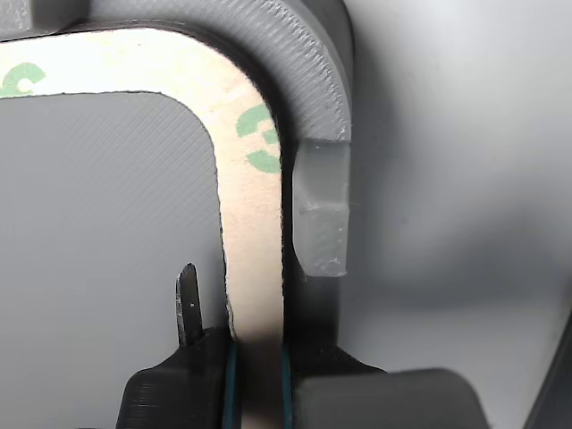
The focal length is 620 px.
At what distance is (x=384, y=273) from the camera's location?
0.182 m

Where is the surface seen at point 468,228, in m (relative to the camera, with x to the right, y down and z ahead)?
(0.049, 0.000, 0.170)

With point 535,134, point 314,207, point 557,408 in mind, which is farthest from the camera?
point 557,408

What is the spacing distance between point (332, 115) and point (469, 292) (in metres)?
0.102

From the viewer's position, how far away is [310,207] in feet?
0.289

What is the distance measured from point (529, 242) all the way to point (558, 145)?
1.29 inches

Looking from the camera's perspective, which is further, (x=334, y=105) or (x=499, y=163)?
(x=499, y=163)

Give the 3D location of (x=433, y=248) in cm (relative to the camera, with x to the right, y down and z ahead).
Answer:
(3.9, 0.6, 17.5)

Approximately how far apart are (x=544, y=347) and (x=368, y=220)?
0.083 meters

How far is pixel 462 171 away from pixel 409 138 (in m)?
0.018

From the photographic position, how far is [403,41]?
5.58 inches

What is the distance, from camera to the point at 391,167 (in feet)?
0.530

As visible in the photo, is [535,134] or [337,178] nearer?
[337,178]

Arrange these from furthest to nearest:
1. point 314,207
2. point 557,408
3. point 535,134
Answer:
point 557,408 → point 535,134 → point 314,207

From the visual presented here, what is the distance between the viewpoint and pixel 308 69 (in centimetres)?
9.7

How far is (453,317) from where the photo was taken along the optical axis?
0.189 meters

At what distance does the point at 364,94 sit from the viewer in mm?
151

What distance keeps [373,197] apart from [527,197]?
0.045 meters

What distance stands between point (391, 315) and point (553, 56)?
0.095 meters

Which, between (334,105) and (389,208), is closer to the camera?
(334,105)

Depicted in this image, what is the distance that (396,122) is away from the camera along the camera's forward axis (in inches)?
6.07

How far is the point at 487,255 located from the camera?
0.175 metres

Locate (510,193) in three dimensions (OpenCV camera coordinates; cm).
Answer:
(6.0, -1.0, 16.2)
